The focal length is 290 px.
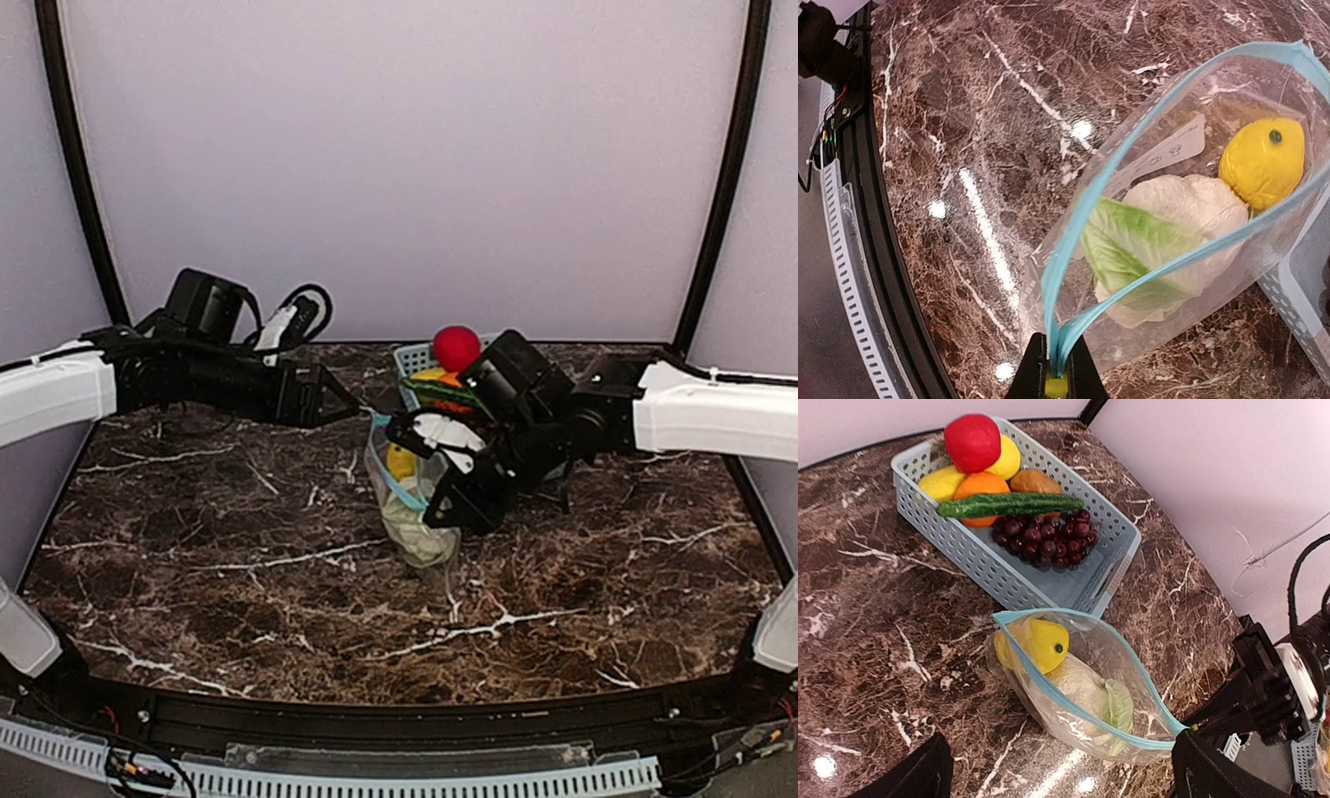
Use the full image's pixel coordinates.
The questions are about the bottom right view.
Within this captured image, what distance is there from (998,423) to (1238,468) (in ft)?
1.771

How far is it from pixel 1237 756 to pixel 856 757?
2.060 feet

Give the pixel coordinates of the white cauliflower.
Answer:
(1082,686)

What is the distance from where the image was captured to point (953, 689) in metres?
0.281

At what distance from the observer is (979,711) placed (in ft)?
0.929

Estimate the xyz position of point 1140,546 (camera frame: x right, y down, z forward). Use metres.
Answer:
(0.162, -0.103, 0.534)

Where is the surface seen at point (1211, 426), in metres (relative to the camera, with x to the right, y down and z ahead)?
(0.368, -0.412, 0.521)

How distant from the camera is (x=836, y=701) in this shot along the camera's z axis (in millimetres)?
214

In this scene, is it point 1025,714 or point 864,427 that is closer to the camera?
point 1025,714

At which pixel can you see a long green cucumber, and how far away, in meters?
(1009, 504), 0.306 meters

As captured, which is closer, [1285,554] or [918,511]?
[918,511]

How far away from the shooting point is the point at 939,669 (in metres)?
0.282

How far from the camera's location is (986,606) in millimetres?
338

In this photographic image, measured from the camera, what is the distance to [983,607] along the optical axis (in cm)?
33.5

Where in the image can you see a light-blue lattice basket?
(976, 557)

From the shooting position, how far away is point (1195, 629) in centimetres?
51.5

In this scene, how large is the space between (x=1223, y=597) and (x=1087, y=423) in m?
0.603

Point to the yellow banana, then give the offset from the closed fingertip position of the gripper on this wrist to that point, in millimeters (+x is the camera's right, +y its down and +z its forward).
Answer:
(1043,644), offset (-12, -20, 122)

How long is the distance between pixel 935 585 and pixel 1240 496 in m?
0.671

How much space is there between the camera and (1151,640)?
1.451ft

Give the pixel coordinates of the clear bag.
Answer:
[1048, 708]

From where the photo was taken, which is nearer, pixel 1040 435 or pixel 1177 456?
pixel 1040 435
